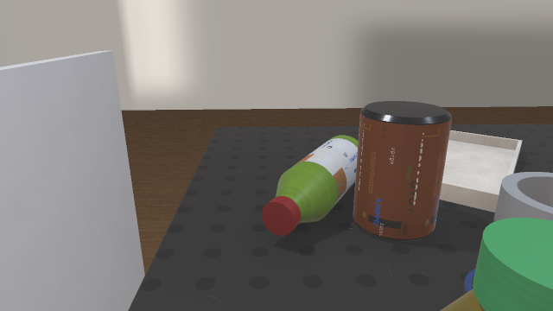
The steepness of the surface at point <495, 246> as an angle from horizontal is 0 degrees.
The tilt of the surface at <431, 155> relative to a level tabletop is 90 degrees.
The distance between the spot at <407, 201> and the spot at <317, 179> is 7.7 cm.
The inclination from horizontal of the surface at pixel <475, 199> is 90 degrees.
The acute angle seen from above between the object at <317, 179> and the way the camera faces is 28 degrees.
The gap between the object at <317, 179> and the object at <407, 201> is 1.1 cm.
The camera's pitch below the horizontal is 19 degrees.
